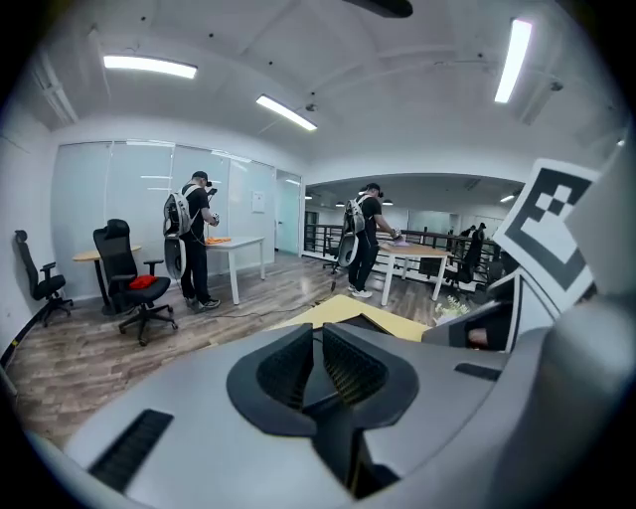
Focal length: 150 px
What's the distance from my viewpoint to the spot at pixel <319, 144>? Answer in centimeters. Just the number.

347.4

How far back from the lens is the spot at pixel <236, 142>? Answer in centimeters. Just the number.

231.9

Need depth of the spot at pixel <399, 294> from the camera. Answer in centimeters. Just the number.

198.7

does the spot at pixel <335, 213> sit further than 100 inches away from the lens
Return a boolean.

true

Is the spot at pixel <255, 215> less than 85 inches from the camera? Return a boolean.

false

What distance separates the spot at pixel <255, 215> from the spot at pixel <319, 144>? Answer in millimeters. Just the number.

2509

